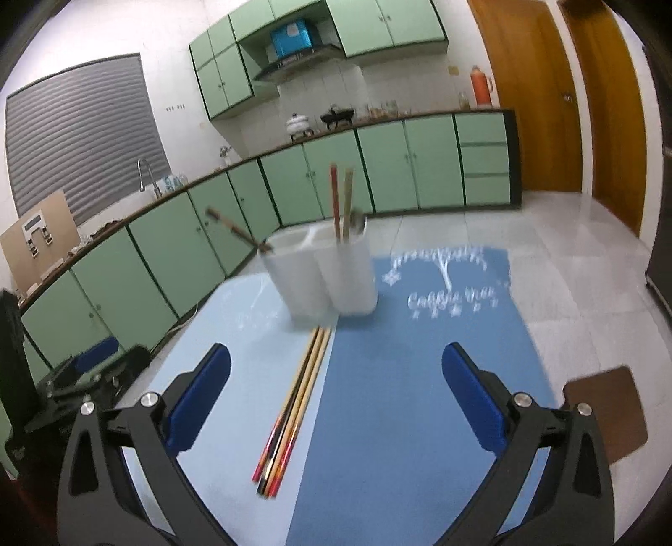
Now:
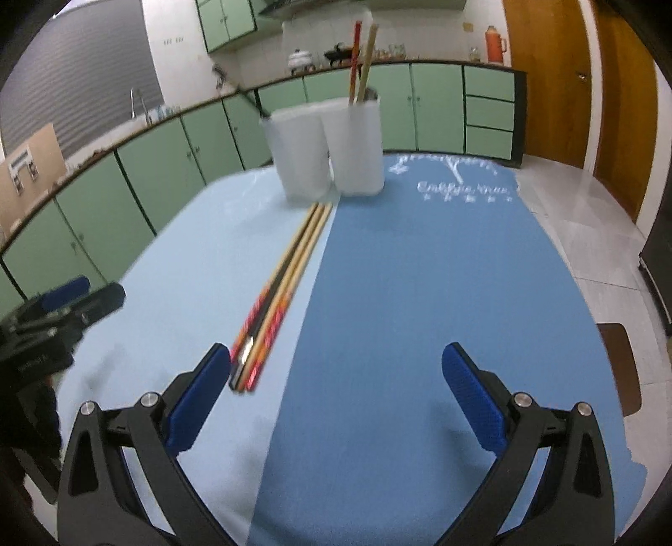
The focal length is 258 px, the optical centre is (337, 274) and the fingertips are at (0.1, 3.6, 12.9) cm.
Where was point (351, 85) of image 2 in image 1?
[337, 225]
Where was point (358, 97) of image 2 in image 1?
[344, 237]
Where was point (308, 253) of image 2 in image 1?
[311, 386]
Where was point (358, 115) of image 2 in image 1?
[346, 251]
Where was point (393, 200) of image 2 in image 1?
[386, 320]
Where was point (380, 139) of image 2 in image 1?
[370, 265]
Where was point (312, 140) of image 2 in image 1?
[308, 273]
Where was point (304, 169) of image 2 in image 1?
[303, 296]
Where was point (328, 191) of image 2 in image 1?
[327, 309]
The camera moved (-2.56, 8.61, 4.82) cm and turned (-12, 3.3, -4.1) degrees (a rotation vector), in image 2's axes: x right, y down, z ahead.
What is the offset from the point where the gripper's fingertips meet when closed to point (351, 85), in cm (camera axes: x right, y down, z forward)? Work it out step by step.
Same point in image 1: (337, 225)
Lens distortion: too large to triangulate
Estimated depth ≈ 21.9 cm
Right of the camera ≈ 1.5 cm
Down from the camera ≈ -20.0 cm
Offset = (right, down, depth) - fingertips = (1.5, -20.0, 21.9) - (0.1, 3.6, 12.9) = (1.4, -23.6, 9.0) cm
Between the fingers? no
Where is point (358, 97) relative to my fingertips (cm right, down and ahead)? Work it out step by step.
Same point in image 1: (344, 237)
Lens distortion: too large to triangulate
Estimated depth ≈ 23.3 cm
Right of the camera ≈ 2.3 cm
Down from the camera ≈ -19.4 cm
Offset = (right, down, depth) - fingertips = (2.3, -19.4, 23.3) - (0.1, 3.6, 12.9) = (2.2, -23.0, 10.4) cm
Between the fingers? no
